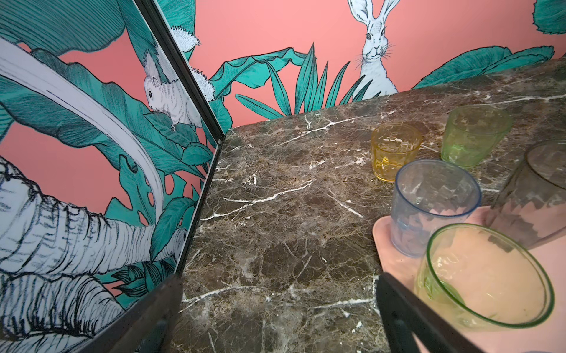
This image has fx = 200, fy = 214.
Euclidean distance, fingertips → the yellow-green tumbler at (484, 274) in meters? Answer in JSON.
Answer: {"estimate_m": 0.266}
